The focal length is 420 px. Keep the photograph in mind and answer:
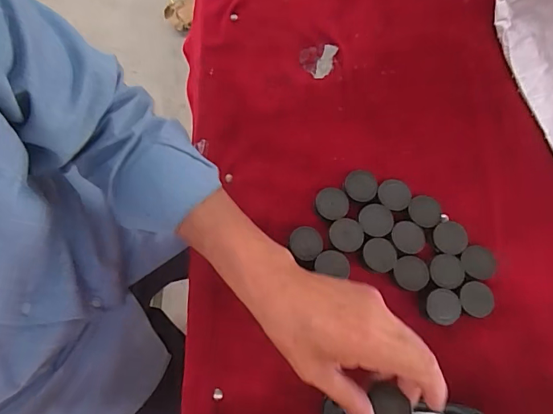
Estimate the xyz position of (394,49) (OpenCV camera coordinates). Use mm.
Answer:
(135, -182, 498)

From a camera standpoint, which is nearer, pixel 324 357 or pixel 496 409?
pixel 324 357

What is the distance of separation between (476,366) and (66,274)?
42.0 centimetres

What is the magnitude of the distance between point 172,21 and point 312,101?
1.024 meters

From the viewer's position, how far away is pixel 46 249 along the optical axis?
1.324ft

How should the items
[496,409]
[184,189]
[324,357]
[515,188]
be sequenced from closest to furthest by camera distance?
[324,357] < [184,189] < [496,409] < [515,188]

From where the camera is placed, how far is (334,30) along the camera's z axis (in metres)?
0.495

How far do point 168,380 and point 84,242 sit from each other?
0.252 metres

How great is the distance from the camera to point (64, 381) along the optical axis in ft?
1.548

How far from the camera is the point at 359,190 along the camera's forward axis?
16.93 inches

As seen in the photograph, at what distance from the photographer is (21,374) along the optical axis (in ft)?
1.240

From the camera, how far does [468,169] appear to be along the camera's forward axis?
0.452 m

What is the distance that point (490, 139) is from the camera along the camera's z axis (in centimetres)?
46.3

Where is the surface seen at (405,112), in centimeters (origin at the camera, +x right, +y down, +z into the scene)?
(13.9, -10.3, 46.9)

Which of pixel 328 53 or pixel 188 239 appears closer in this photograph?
pixel 188 239

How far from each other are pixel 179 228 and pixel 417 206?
9.42 inches

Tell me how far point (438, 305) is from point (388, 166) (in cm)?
14.4

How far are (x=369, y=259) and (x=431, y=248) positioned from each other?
6.4cm

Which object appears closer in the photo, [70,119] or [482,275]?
[70,119]

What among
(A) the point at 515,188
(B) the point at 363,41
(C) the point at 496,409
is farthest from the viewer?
(B) the point at 363,41

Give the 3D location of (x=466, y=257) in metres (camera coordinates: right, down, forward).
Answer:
(0.184, 0.049, 0.424)

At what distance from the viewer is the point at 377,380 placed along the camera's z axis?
338mm

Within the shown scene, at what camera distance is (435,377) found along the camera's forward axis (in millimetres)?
285
